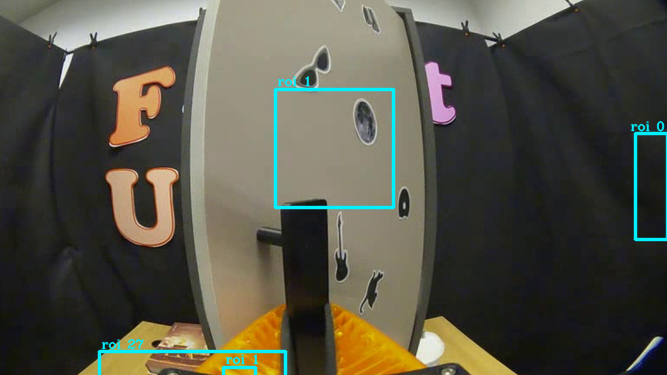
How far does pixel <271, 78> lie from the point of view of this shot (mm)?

Its depth is about 156 mm.

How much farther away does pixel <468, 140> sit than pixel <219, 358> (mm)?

Close to 867 mm.

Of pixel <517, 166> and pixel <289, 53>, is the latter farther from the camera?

No.

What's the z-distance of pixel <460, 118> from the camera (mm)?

The depth is 941 mm.

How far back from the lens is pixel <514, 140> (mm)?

It's roughly 963 mm from the lens.

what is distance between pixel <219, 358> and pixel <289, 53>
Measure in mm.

About 199 mm.

